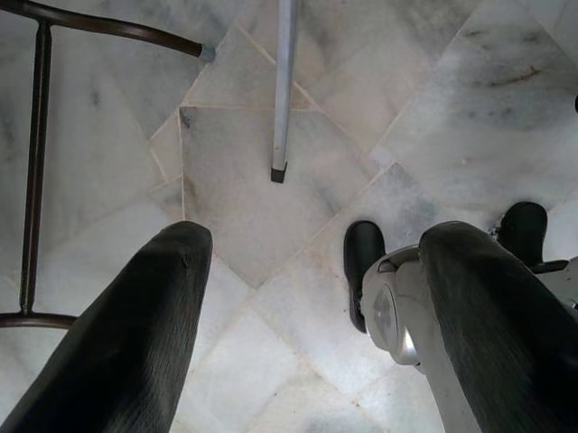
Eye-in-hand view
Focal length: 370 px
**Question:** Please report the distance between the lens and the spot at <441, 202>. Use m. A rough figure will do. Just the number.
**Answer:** 0.62

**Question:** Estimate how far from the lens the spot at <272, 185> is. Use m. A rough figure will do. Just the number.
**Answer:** 0.63

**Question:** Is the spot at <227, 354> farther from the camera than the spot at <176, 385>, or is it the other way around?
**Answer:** spot at <227, 354>

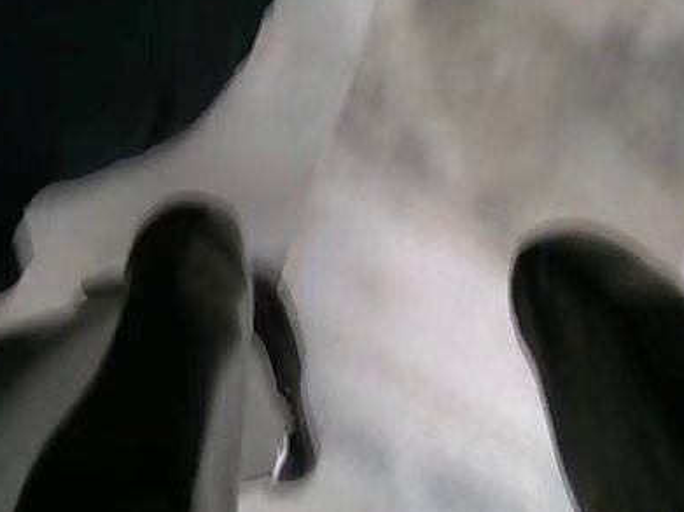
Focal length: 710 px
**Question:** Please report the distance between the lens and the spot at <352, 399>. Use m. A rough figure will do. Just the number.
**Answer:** 0.60

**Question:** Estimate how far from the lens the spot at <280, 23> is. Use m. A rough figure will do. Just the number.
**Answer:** 0.61

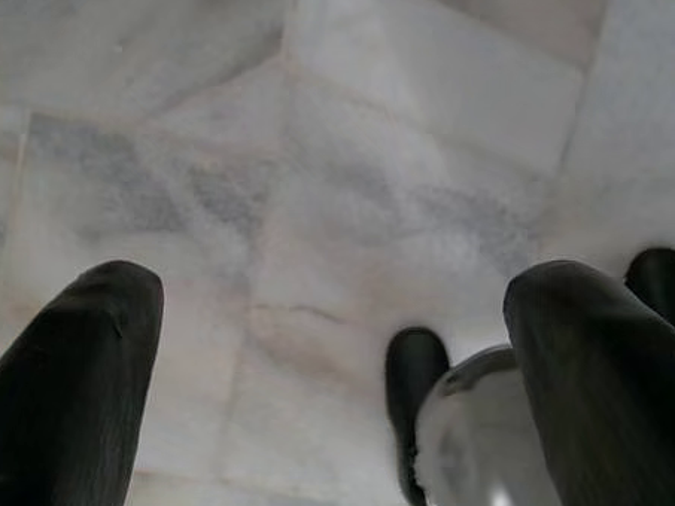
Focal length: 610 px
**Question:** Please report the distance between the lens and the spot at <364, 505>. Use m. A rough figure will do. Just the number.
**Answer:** 0.66

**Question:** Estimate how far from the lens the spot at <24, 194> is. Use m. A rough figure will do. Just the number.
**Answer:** 0.62

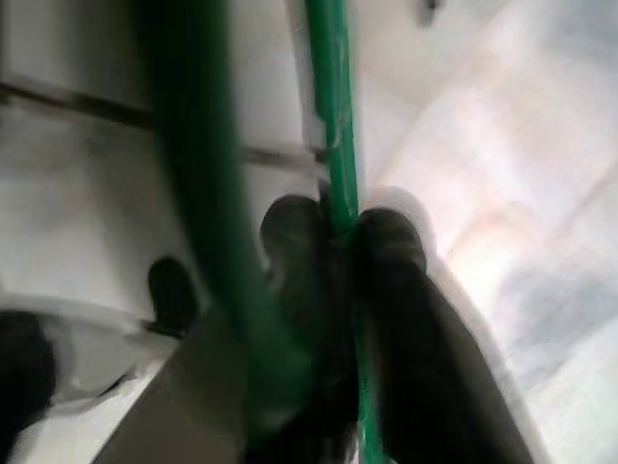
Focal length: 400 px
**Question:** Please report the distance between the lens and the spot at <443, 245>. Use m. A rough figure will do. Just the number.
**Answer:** 0.60

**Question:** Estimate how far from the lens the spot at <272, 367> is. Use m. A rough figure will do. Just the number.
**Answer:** 0.08

